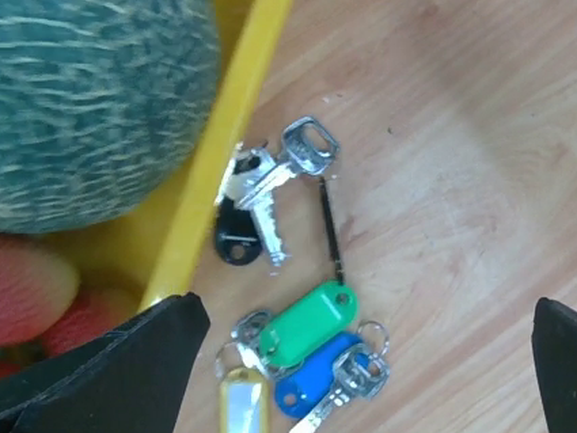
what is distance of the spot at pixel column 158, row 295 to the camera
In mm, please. 205mm
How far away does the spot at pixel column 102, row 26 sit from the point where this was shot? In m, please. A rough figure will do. 0.16m
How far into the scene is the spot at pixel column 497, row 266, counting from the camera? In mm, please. 265mm
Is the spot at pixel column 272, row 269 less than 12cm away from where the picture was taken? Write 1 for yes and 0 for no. 0
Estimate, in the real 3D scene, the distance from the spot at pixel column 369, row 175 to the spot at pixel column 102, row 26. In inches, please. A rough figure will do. 6in
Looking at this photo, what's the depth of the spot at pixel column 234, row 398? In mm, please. 264mm
